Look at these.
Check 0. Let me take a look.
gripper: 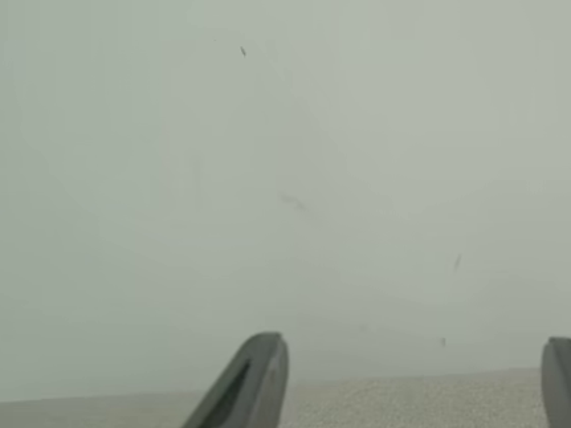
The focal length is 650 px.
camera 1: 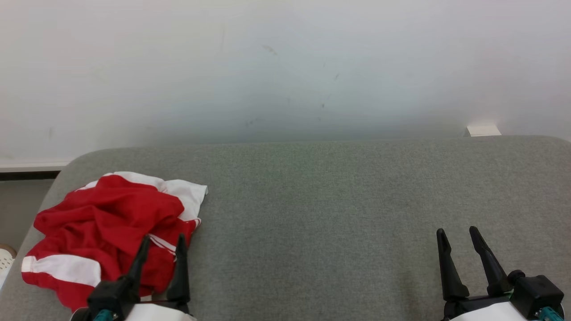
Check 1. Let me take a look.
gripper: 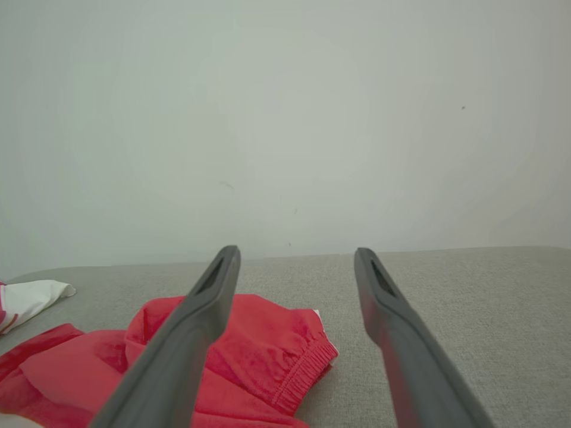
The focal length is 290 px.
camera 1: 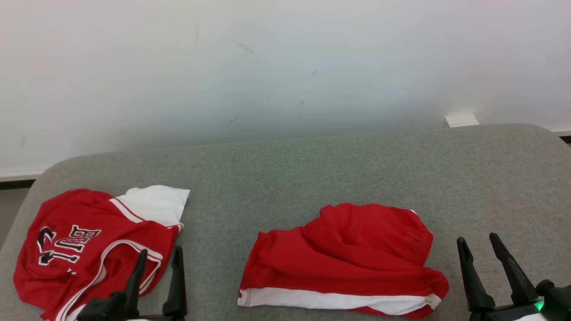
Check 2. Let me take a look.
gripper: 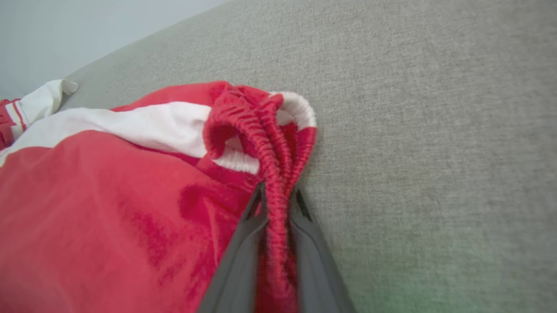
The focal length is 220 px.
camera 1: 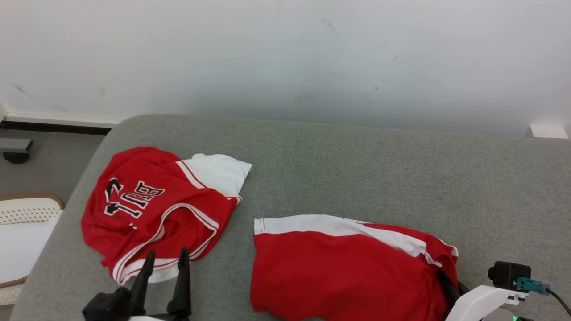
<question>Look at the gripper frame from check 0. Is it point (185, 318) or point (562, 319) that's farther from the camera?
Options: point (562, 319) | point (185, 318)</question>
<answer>point (185, 318)</answer>
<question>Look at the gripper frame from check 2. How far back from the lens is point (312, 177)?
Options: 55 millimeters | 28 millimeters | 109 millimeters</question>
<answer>109 millimeters</answer>
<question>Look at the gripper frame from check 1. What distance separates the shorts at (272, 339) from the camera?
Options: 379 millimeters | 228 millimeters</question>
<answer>228 millimeters</answer>
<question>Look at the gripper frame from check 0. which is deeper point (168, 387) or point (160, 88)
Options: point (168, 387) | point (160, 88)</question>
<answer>point (168, 387)</answer>
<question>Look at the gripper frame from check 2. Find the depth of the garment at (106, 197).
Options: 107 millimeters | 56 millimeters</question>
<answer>107 millimeters</answer>
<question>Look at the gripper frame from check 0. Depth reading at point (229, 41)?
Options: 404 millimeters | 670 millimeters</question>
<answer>670 millimeters</answer>
